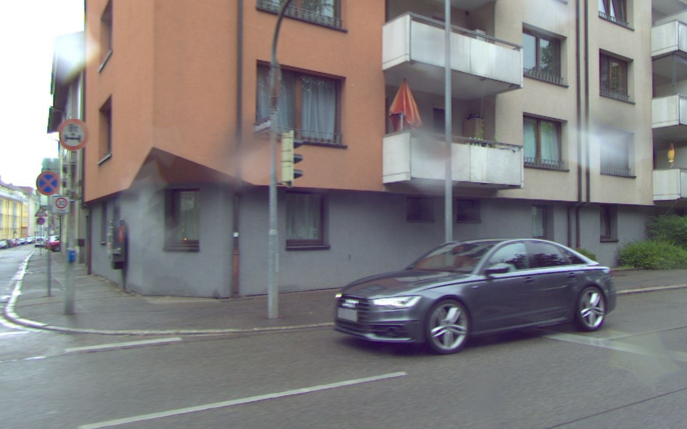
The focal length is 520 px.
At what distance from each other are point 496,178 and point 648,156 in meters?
12.6

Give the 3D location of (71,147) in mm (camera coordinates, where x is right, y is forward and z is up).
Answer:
(-5118, 9716, 1213)

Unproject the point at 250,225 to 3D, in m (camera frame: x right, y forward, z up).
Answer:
(-2.09, 11.55, -0.25)

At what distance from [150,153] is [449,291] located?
6.81 m

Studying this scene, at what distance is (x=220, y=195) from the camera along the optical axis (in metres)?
11.2

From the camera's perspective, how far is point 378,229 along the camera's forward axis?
13.6 meters

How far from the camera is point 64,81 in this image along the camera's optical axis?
29182 mm

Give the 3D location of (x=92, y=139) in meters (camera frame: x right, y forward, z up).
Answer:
(-7.95, 16.33, 2.27)

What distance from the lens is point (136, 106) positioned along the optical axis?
10877 millimetres

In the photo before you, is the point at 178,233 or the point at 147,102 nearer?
the point at 147,102

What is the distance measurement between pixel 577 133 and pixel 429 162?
794 centimetres

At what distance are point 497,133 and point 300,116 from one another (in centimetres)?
658

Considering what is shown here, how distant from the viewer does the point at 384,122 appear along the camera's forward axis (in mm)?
14476

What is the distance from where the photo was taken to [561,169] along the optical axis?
17.4 meters

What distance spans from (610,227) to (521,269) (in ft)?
48.6

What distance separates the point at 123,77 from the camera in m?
12.2

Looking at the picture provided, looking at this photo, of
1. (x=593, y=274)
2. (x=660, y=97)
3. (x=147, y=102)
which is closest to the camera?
(x=593, y=274)

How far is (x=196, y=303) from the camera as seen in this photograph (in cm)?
1059

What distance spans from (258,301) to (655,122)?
58.2 ft

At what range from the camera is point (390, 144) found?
12731 millimetres

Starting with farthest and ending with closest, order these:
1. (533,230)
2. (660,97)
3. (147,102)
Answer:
(660,97)
(533,230)
(147,102)

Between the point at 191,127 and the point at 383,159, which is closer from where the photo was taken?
the point at 191,127

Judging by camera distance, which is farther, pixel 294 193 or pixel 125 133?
pixel 294 193
